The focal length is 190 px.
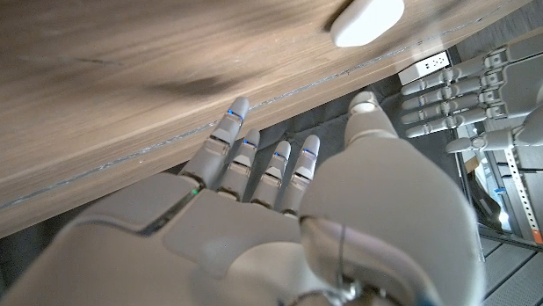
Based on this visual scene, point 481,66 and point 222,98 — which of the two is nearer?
point 222,98

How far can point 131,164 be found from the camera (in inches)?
12.54

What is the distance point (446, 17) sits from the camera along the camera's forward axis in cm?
30.6

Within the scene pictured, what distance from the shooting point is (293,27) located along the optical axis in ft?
0.501

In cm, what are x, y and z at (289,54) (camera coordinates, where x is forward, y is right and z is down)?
(19.3, 1.8, -8.7)

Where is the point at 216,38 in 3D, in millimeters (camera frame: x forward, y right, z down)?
(125, -34, -66)

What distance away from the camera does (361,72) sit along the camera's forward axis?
418mm

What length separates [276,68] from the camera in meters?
0.209

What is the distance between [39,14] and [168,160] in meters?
0.367

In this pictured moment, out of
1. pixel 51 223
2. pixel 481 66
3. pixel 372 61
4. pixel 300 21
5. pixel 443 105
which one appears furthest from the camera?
pixel 51 223

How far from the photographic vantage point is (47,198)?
0.291 m

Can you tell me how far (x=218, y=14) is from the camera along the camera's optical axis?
109 millimetres

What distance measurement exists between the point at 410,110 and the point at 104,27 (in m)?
0.392

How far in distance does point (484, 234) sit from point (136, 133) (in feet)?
8.262

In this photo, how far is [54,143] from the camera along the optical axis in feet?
0.521

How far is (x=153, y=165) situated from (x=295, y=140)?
0.397m

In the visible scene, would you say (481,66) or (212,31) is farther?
(481,66)

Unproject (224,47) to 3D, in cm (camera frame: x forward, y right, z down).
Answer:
(13.7, -3.2, -6.7)

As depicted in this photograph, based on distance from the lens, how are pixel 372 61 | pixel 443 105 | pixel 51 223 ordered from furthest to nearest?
pixel 51 223 → pixel 372 61 → pixel 443 105

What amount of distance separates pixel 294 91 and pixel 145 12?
0.855ft

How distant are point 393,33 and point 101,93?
32.7cm

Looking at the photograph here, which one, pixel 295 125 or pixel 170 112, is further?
pixel 295 125

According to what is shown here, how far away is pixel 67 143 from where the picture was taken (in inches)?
6.59
